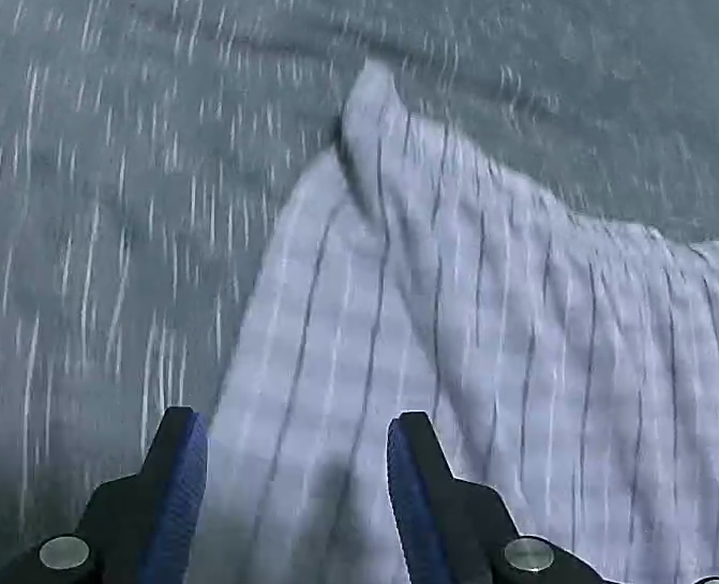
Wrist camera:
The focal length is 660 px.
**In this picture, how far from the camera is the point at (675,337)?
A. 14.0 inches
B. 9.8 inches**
B

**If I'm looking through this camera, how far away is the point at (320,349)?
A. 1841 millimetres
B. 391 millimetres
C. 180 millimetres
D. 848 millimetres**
C

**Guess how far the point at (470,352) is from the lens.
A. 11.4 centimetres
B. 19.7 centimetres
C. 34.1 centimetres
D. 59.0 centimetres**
B

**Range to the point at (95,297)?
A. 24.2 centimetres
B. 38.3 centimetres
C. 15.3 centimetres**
C

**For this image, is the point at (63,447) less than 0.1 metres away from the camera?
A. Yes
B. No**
B

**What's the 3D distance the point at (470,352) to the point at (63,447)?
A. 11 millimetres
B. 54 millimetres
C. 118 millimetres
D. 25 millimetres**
C

